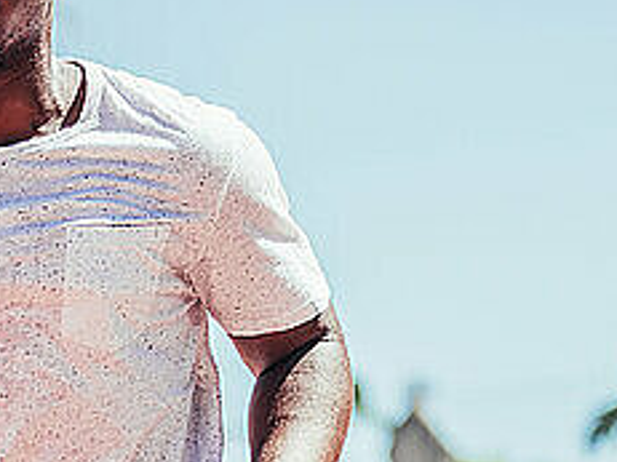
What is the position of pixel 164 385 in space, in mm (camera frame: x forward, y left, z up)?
(2148, 130, -140)

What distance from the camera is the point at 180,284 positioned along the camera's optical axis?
7.16 ft

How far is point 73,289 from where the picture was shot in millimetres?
2139

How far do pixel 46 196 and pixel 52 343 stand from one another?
14cm

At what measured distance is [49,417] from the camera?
6.90ft

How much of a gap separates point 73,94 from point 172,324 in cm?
25

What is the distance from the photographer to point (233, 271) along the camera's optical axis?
2.19 m

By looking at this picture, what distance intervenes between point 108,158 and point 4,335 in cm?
19

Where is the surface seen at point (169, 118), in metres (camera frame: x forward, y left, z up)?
(2.22, 0.13, 0.10)

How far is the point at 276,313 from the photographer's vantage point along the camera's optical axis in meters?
2.20

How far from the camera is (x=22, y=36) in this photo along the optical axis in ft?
7.17

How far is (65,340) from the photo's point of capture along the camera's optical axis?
6.97 feet

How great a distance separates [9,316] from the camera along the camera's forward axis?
6.99 ft

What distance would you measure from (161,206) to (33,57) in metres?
0.19

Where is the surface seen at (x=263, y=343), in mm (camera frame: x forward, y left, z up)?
(2216, 42, -104)

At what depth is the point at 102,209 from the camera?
2.17m

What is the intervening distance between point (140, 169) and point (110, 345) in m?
0.17
